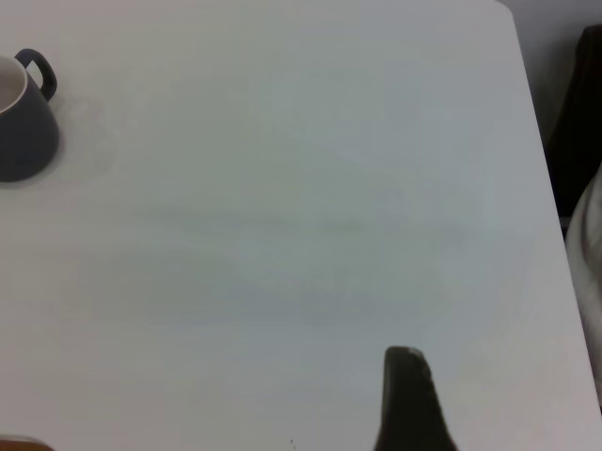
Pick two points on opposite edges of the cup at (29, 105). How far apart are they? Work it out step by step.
True span ≈ 12.1 cm
Endpoints: (29, 49), (29, 177)
Span in the image = 177 - 49 = 128 px
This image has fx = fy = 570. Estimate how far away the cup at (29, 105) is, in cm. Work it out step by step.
Depth = focal length × true span / span in the image = 570 × 12.1 / 128 = 53.9 cm
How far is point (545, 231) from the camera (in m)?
0.522
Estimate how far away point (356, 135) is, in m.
0.568
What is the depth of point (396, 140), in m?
0.566
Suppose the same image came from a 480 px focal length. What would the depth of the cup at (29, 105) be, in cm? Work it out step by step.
Depth = focal length × true span / span in the image = 480 × 12.1 / 128 = 45.4 cm
